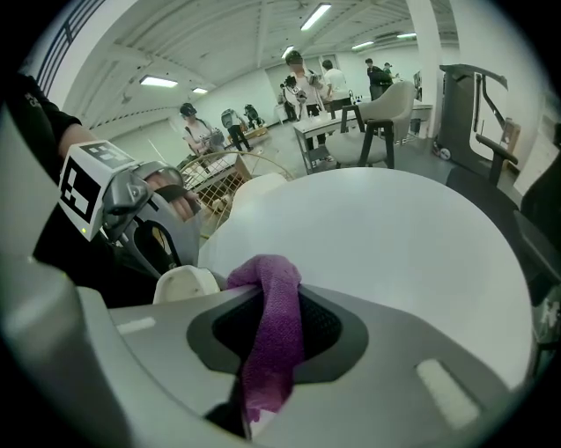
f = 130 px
Of the two, the spot at pixel column 223, row 172 and the spot at pixel column 226, row 260, which one is farther back? The spot at pixel column 223, row 172.
I need to know if the spot at pixel column 394, row 201 is closer than 4 inches to the camera. (Y/N) N.
From where this photo was taken, how far away is the spot at pixel column 404, row 239? (in inches) Roughly is fine. 5 inches.
Say which is nearer to the lens: the spot at pixel column 359, row 121 or the spot at pixel column 213, row 308. The spot at pixel column 213, row 308.
Let me know the depth of the spot at pixel column 387, row 143. (in inches) Roughly is fine. 18 inches.
Taking depth into account, what's the distance between the spot at pixel column 359, row 121 and the spot at pixel column 226, row 260? (in inches) Roughly is fine. 45 inches.
